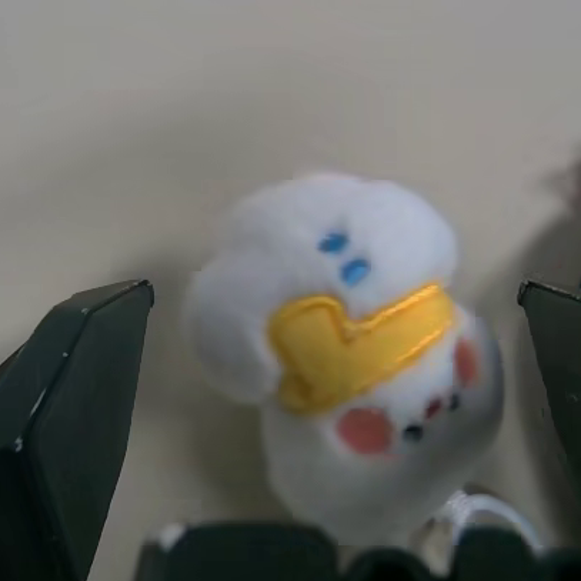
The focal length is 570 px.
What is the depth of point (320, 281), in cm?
8.8
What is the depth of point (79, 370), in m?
0.069
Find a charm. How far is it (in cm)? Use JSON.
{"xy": [343, 350], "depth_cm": 8.7}
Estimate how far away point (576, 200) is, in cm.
14.5
